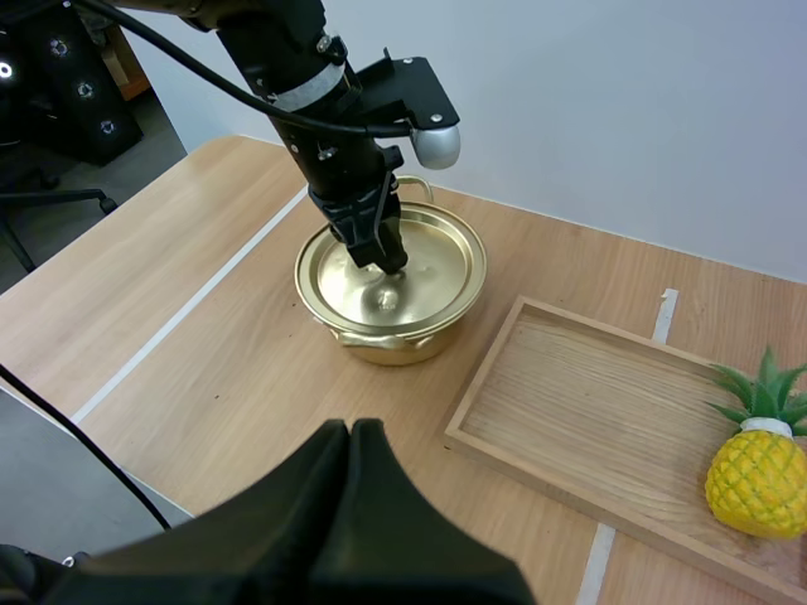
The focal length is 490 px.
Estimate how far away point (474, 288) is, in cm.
41.0
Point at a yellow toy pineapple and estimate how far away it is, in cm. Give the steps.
Position in the image: (758, 473)
Opposite edges: (755, 380), (755, 535)
Size in pixels = 535 - 380 = 155 px
Real size ≈ 10.0 cm
Distance = focal length × real size / size in pixels = 490 × 10.0 / 155 = 31.6 cm
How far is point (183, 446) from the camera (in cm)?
41.7
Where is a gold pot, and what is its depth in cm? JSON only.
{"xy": [394, 320], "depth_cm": 39.7}
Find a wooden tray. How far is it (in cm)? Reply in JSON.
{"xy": [581, 409], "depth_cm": 40.2}
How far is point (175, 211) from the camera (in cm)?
63.6
